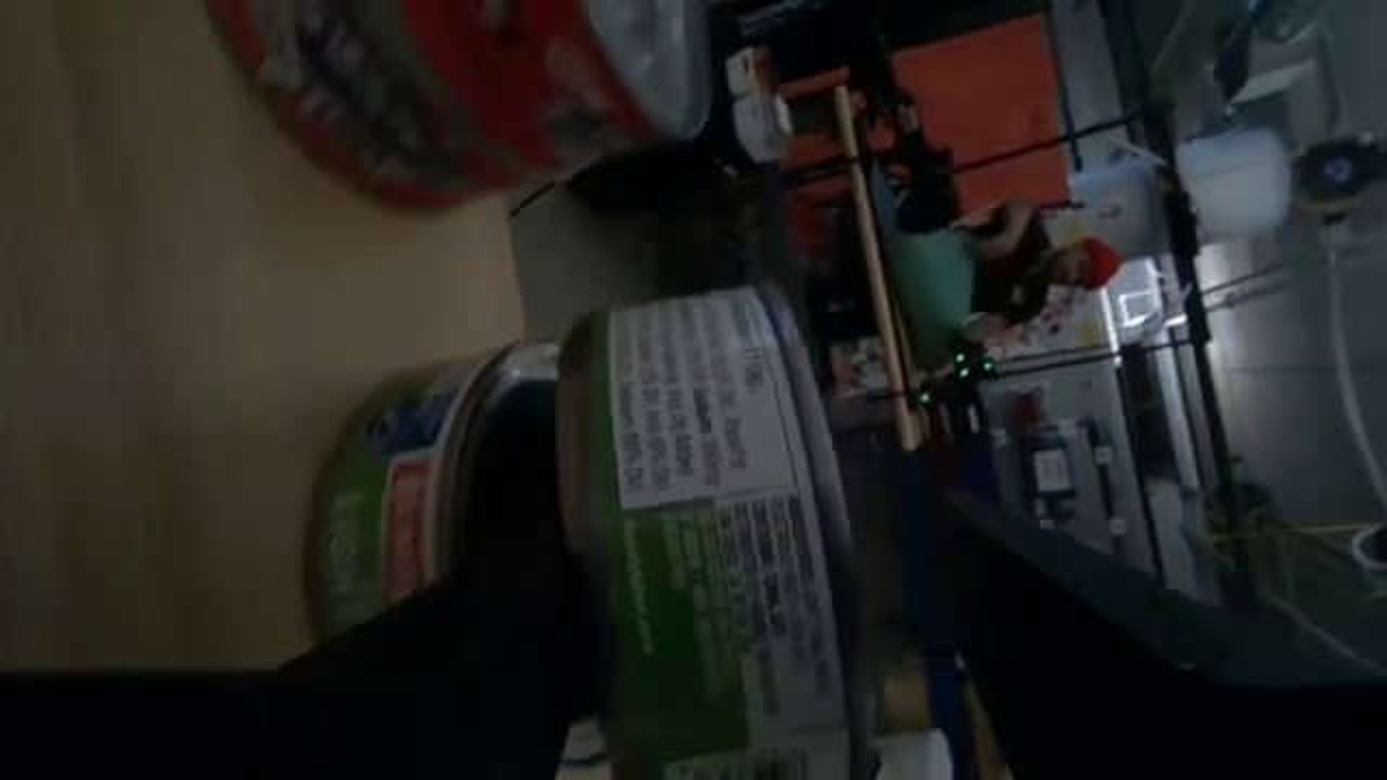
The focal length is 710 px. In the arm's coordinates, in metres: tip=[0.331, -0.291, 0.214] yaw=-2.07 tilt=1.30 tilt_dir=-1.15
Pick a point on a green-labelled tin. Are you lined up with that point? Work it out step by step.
Green-labelled tin: pixel (705, 529)
Spot straight below the gripper: (385, 569)
Offset right in the image ≈ -0.026 m, after correcting for the viewing angle (in raw pixels, the point is right of the landing spot)
Offset up in the image ≈ -0.011 m, after correcting for the viewing angle (in raw pixels, the point is above the landing spot)
Image right, in the arm's axes = (cos(yaw), sin(yaw)) = (cos(-2.07), sin(-2.07)) = (-0.479, -0.878)
Image up, in the arm's axes = (-sin(yaw), cos(yaw)) = (0.878, -0.479)
Move = offset right * image right + offset up * image up = -0.026 * (-0.479, -0.878) + (-0.011) * (0.878, -0.479) = (0.003, 0.028) m
Target = tip + move = (0.331, -0.291) + (0.003, 0.028) = (0.334, -0.263) m
Length of the move = sqrt(0.003^2 + 0.028^2) = 0.028 m
Lined up (within 0.02 m)? 0.028 >= 0.02, so no
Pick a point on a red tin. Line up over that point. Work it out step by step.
Red tin: pixel (467, 87)
Spot straight below the gripper: (385, 569)
Offset right in the image ≈ -0.042 m, after correcting for the viewing angle (in raw pixels, the point is right of the landing spot)
Offset up in the image ≈ 0.071 m
Image right, in the arm's axes = (cos(yaw), sin(yaw)) = (cos(-2.07), sin(-2.07)) = (-0.479, -0.878)
Image up, in the arm's axes = (-sin(yaw), cos(yaw)) = (0.878, -0.479)
Move = offset right * image right + offset up * image up = -0.042 * (-0.479, -0.878) + 0.071 * (0.878, -0.479) = (0.082, 0.003) m
Target = tip + move = (0.331, -0.291) + (0.082, 0.003) = (0.413, -0.288) m
Length of the move = sqrt(0.082^2 + 0.003^2) = 0.082 m
Lined up before moving (within 0.02 m)? 0.082 >= 0.02, so no
